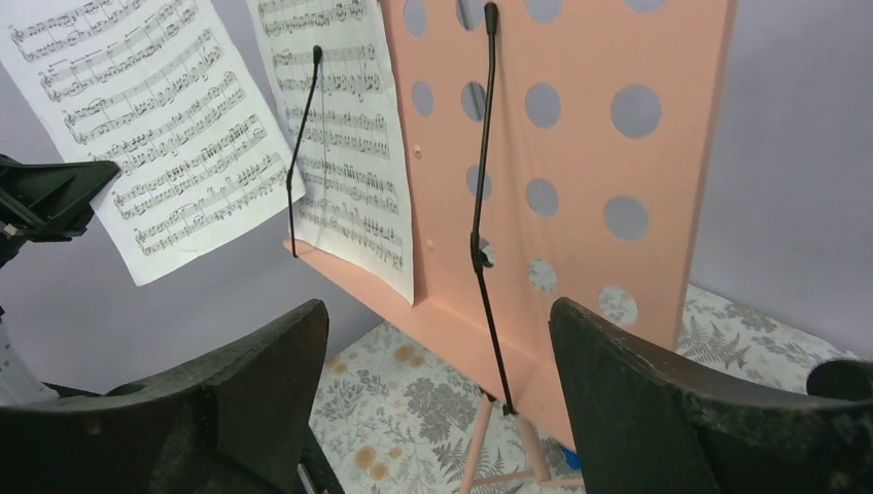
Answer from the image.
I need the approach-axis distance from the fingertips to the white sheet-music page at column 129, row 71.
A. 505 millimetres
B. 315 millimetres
B
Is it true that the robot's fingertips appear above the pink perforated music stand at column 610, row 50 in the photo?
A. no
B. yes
A
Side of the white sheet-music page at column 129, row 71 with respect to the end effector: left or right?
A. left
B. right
A
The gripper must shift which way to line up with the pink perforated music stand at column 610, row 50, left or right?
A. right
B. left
A
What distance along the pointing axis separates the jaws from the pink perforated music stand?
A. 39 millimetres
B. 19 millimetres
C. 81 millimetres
C
